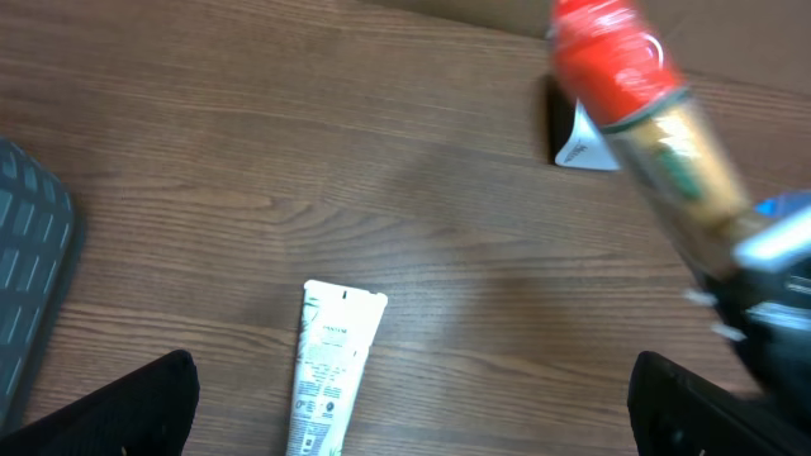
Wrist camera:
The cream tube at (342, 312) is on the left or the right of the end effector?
left
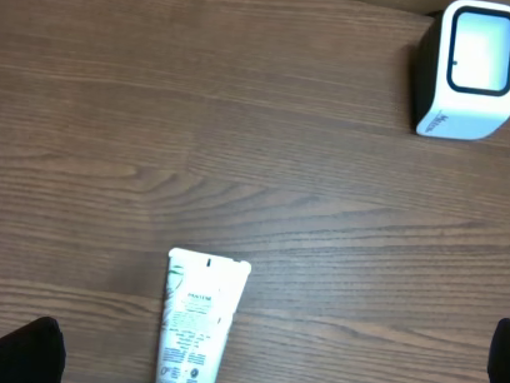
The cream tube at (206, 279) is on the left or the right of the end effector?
left
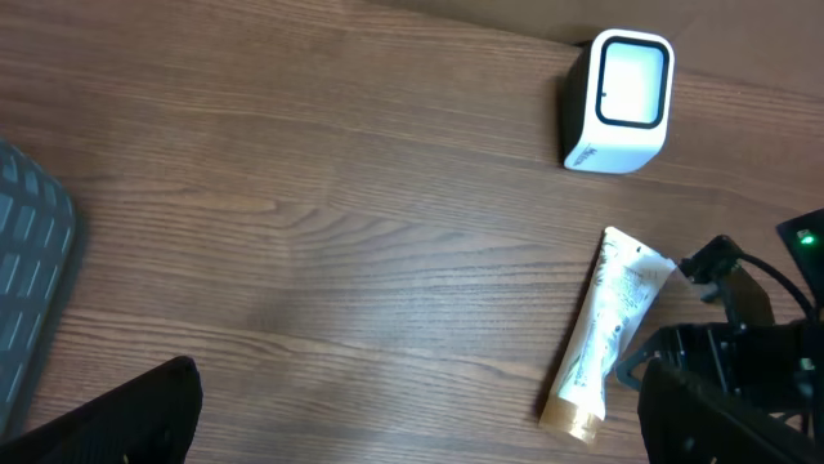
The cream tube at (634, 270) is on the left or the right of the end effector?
right
